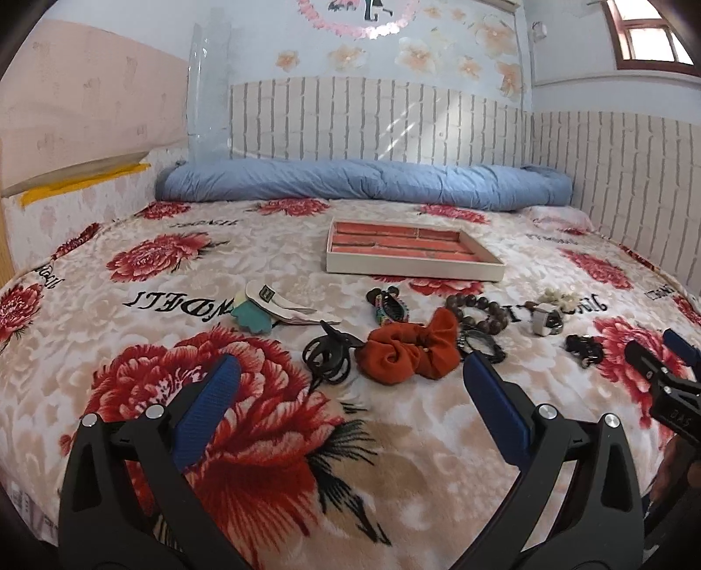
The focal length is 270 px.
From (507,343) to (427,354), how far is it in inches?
4.94

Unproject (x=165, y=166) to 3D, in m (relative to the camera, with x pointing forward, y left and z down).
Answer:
(1.012, 0.900, -0.551)

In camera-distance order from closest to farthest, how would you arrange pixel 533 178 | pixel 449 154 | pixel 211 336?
pixel 211 336 → pixel 533 178 → pixel 449 154

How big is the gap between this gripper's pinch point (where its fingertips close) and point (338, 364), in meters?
0.103

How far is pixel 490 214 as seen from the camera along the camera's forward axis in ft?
3.333

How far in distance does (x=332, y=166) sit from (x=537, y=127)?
1.358 metres

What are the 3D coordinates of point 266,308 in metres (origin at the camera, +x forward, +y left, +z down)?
(0.298, 0.095, 0.033)

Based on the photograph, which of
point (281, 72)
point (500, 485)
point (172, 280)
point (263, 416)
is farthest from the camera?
point (281, 72)

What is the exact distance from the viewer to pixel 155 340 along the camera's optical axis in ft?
0.836

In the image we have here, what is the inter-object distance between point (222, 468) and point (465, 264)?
1.479ft

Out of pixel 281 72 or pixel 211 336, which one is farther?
pixel 281 72

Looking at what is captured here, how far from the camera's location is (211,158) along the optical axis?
1309mm

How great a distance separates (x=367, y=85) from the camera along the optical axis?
1.191 m

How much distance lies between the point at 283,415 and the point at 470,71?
1.801 m

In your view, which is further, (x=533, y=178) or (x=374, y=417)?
(x=533, y=178)

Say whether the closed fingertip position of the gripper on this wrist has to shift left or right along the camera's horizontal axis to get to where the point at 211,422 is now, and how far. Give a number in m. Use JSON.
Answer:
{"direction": "left", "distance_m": 0.049}

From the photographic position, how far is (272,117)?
1.249 metres

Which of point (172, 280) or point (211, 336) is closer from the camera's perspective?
point (211, 336)

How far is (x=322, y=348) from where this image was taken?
0.238 metres

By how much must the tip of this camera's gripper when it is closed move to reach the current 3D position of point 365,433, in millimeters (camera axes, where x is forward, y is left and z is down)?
(55, -12, 84)

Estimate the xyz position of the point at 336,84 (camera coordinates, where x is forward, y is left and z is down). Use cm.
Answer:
(118.4, 7.3, -104.4)

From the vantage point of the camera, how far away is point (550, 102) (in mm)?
1019

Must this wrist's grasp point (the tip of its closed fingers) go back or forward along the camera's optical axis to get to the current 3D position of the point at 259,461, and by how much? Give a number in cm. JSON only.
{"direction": "forward", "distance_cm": 1.9}

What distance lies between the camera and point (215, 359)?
0.236m

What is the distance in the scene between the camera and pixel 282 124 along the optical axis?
1.271m

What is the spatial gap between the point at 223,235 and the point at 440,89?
1396 millimetres

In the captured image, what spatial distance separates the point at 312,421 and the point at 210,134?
160.7 centimetres
